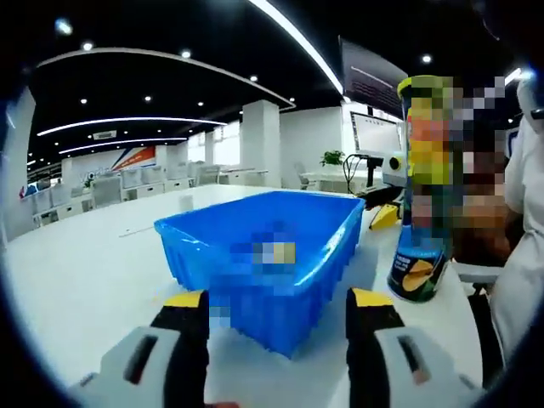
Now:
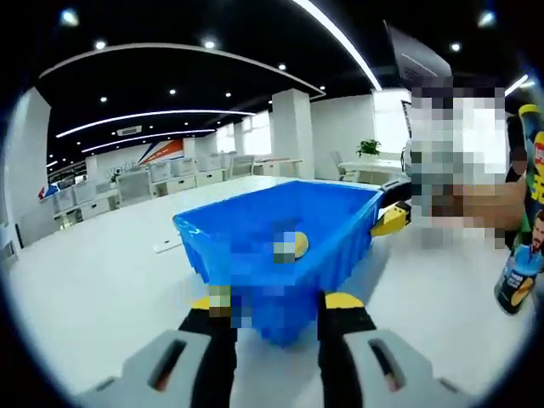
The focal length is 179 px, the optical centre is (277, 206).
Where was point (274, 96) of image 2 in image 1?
[245, 107]
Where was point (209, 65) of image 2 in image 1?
[185, 74]
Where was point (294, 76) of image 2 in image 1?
[265, 88]
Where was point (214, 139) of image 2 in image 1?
[185, 148]
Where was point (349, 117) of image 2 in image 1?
[317, 129]
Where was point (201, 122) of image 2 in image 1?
[174, 130]
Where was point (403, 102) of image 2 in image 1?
[352, 113]
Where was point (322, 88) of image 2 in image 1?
[292, 100]
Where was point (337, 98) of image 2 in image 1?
[306, 109]
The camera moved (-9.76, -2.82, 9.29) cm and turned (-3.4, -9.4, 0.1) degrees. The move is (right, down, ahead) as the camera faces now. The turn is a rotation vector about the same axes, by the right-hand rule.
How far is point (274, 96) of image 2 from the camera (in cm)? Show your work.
In image 1: (245, 107)
Lens distortion: too large to triangulate
Depth ≈ 401.7 cm
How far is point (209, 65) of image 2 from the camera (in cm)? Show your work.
In image 1: (185, 74)
Lens distortion: too large to triangulate
Depth ≈ 236.4 cm
